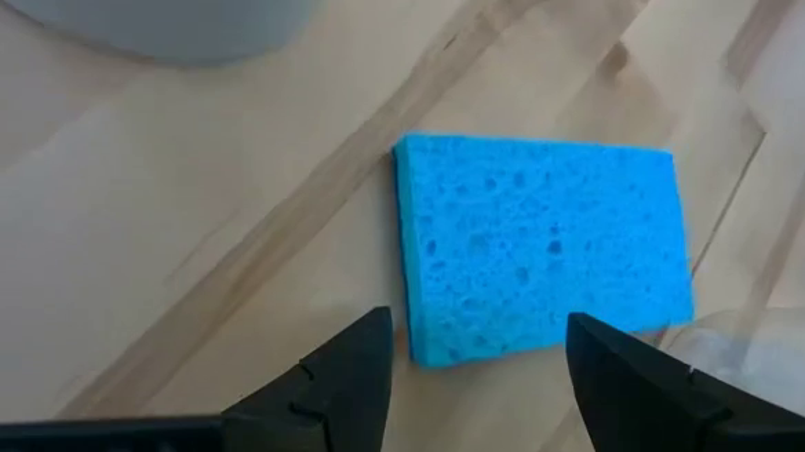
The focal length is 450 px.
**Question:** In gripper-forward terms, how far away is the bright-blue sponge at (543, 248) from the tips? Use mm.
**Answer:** 38

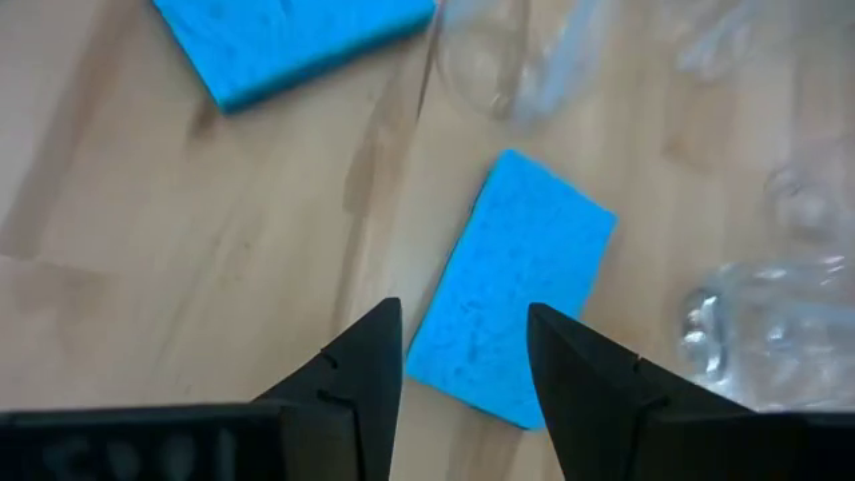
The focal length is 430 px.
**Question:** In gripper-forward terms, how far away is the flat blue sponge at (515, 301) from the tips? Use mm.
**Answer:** 75

